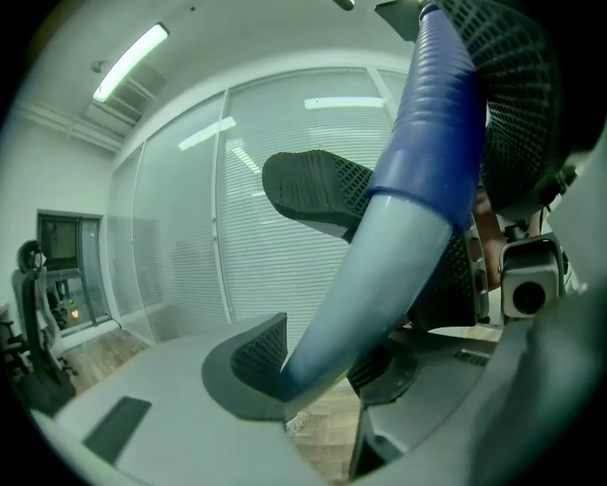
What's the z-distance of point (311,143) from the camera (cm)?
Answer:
75.6 centimetres
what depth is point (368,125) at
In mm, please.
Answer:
723 millimetres
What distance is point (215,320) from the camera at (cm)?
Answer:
83.3 centimetres
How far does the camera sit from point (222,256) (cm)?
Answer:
81.1 centimetres
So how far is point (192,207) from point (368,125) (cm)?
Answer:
130.6 centimetres
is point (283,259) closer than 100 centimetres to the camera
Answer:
yes
